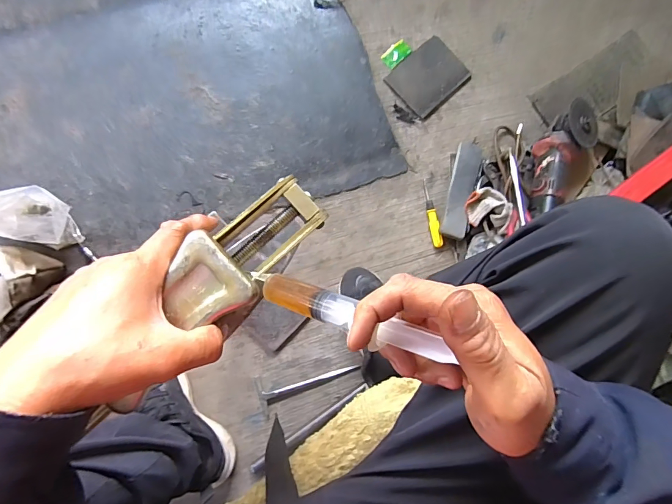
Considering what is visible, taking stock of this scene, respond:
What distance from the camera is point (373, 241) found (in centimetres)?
73.5

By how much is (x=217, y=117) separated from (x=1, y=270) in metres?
0.383

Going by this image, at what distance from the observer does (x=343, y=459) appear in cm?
44.5

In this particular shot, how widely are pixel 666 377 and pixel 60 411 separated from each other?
762 mm

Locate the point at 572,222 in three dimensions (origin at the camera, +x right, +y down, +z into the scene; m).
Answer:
(0.191, -0.024, 0.314)

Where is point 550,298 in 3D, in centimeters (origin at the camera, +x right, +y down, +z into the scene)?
(16.5, 3.6, 30.1)

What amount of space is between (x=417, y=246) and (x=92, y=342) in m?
0.600

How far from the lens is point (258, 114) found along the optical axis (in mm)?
711

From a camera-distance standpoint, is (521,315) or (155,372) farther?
(521,315)

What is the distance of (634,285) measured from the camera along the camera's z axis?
28.4 centimetres

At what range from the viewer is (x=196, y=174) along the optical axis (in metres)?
0.683

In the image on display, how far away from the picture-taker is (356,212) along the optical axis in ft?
2.411

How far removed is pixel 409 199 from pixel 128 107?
50.6 centimetres

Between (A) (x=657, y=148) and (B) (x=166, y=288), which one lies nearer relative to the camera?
(B) (x=166, y=288)

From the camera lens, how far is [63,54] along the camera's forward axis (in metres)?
0.657

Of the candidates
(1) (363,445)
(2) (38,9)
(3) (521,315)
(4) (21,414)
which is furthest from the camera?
(2) (38,9)

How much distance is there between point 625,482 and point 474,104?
71.9 cm

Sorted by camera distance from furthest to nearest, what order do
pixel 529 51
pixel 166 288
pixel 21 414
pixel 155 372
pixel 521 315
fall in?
pixel 529 51, pixel 521 315, pixel 166 288, pixel 155 372, pixel 21 414

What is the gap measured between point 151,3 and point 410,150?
1.696 ft

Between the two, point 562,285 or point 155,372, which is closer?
point 155,372

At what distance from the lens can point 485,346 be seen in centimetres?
17.9

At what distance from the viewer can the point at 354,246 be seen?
0.727 metres

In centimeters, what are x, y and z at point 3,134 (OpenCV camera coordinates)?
(-51.6, -18.2, 64.0)
